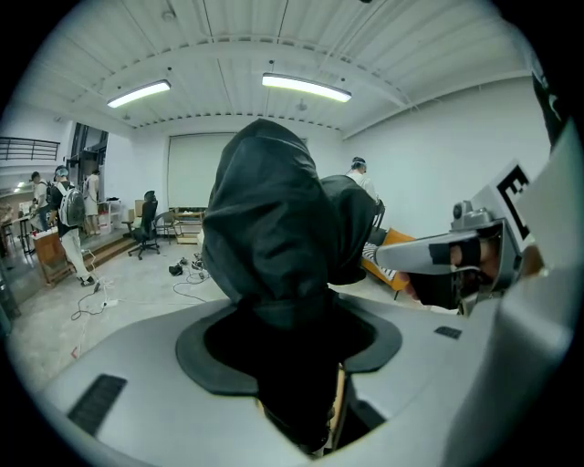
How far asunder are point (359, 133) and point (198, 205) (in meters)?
4.15

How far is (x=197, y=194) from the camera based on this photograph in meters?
2.89

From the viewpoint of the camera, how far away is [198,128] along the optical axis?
234.1 cm

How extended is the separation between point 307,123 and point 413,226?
317.7 centimetres

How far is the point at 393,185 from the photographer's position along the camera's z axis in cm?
199.5

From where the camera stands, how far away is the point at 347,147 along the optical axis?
3048mm

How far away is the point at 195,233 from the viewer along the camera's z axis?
2742 millimetres

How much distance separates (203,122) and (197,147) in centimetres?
59.7

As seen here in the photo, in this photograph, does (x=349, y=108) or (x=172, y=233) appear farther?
(x=172, y=233)

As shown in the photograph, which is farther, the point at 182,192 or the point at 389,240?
the point at 182,192

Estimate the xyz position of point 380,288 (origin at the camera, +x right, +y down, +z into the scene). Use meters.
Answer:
(1.198, 0.781, 1.561)

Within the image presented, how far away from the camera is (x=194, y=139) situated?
2.52 metres

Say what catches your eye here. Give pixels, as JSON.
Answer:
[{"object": "black folded umbrella", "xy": [275, 238]}]

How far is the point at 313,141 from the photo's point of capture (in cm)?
301.6

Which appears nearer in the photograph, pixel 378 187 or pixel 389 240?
pixel 389 240

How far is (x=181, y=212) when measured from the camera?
285.6cm

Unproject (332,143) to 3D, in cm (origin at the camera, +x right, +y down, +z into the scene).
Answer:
(109.2, -224.1, 311.7)

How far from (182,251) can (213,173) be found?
187.9 cm
